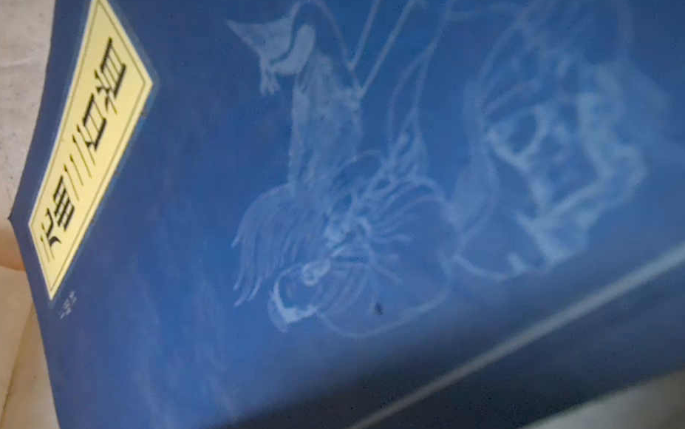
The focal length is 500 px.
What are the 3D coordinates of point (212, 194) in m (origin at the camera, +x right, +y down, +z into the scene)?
(-0.026, -0.004, 0.096)

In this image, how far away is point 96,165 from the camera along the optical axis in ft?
0.396

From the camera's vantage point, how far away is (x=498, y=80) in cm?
6.2

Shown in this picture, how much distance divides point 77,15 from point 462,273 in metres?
0.109

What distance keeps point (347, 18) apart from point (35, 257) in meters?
0.127

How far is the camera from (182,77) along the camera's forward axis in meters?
0.098

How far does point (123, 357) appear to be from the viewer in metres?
0.118

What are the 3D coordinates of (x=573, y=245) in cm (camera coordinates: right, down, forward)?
(2.5, 0.4, 6.0)

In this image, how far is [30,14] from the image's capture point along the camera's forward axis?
5.15 inches

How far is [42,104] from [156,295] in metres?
0.070

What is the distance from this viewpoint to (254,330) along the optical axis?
90 mm

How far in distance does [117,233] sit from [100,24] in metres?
0.046

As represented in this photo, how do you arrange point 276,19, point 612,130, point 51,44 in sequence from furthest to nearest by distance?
1. point 51,44
2. point 276,19
3. point 612,130

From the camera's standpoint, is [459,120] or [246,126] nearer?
[459,120]

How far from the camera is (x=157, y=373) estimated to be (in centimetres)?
11.0

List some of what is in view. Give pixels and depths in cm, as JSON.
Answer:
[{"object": "yellow title label", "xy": [94, 144], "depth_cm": 12.0}]

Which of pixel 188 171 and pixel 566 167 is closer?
pixel 566 167

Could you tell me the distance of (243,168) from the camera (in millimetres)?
90
